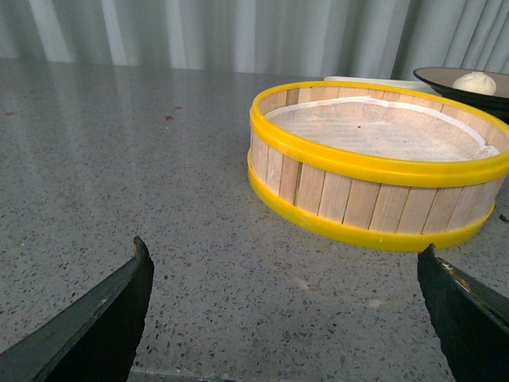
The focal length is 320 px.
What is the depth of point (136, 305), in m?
0.09
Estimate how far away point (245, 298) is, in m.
0.18
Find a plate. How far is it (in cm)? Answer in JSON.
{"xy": [487, 103], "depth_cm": 34.2}
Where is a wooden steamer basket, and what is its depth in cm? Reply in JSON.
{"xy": [352, 198], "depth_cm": 20.8}
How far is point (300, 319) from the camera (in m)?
0.17
